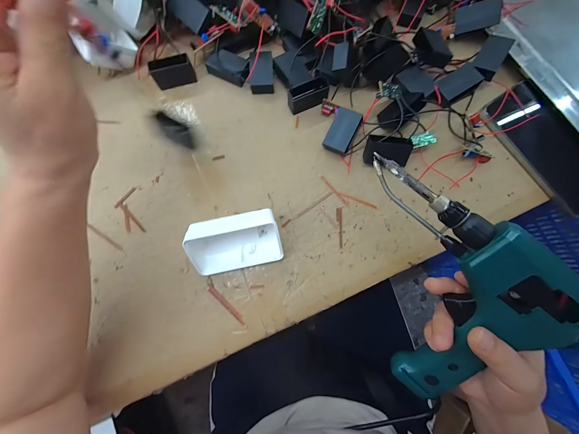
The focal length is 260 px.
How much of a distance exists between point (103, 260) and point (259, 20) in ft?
1.072

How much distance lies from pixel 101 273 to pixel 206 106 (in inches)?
9.00

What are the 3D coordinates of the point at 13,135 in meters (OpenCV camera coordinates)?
(-0.155, -0.046, 0.148)

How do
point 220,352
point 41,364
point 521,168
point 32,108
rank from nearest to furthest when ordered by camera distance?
point 32,108
point 41,364
point 220,352
point 521,168

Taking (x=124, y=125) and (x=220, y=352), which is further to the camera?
(x=124, y=125)

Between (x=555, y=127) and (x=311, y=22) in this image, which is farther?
(x=555, y=127)

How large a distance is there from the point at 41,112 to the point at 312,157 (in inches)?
9.30

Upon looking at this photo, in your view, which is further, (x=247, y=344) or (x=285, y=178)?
(x=285, y=178)

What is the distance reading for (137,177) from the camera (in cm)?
31.2

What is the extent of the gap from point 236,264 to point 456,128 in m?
0.309

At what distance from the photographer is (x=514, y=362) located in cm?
19.2

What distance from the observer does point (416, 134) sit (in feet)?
0.989

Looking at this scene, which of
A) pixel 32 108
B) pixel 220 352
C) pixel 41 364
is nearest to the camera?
pixel 32 108

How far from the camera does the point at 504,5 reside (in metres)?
0.306

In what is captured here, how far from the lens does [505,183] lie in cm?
30.7

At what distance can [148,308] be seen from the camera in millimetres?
284

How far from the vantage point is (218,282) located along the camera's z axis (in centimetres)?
28.8

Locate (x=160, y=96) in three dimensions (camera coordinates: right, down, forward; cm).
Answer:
(-16.2, -15.3, 32.9)

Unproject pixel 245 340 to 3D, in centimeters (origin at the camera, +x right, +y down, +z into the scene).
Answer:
(-4.6, 13.0, 27.7)

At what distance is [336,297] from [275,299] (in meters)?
0.066

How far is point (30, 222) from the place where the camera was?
0.173 m

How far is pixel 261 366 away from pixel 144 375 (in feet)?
0.759

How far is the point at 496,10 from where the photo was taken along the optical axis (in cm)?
30.6
